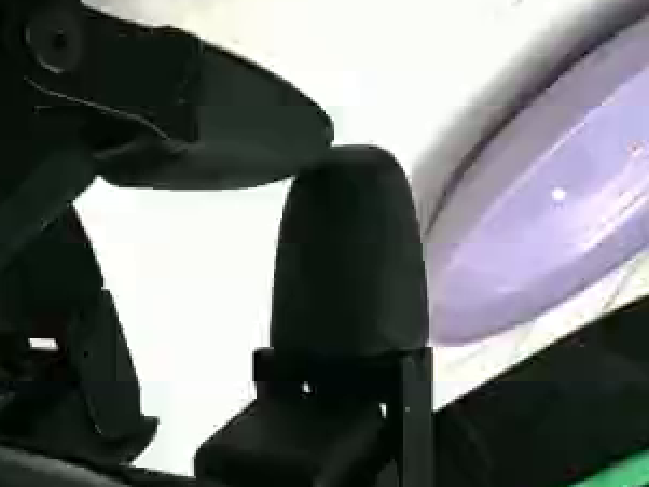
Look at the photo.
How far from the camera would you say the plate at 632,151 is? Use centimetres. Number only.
37.1
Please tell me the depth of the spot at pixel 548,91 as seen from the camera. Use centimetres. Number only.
27.0
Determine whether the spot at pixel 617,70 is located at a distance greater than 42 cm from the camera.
no
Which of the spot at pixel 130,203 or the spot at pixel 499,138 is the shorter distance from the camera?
spot at pixel 130,203
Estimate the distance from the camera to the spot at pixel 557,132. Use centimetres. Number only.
26.2
